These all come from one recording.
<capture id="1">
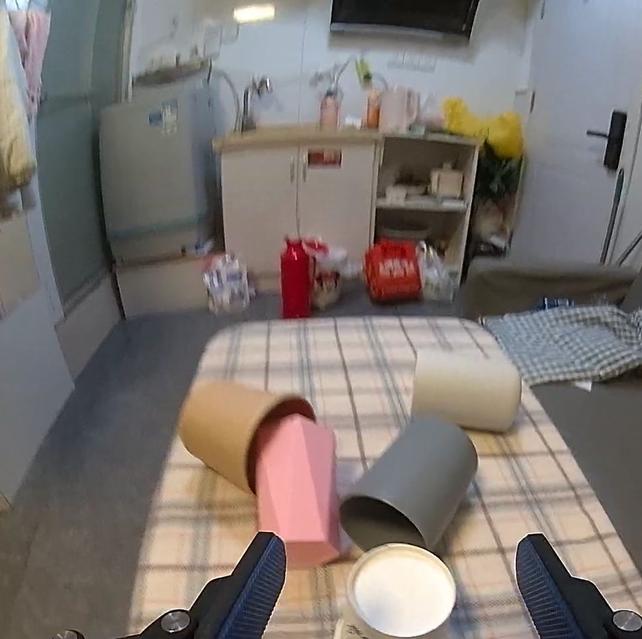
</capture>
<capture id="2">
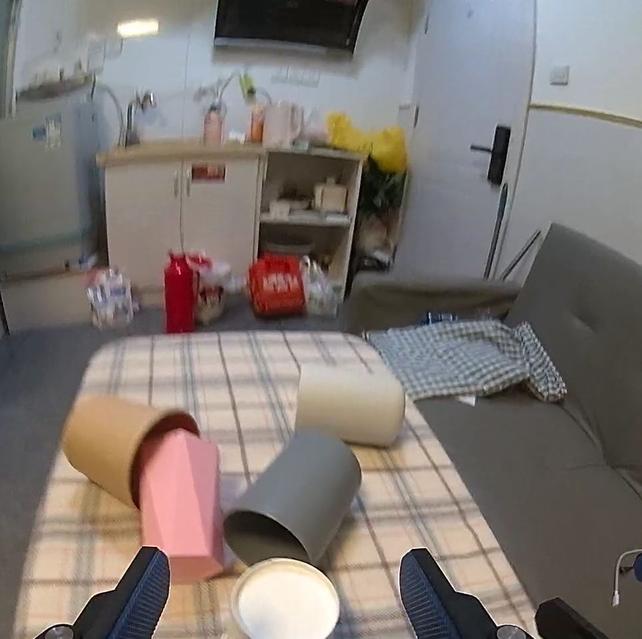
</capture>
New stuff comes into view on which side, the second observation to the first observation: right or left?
left
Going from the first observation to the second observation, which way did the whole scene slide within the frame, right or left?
left
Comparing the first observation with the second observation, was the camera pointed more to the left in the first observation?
yes
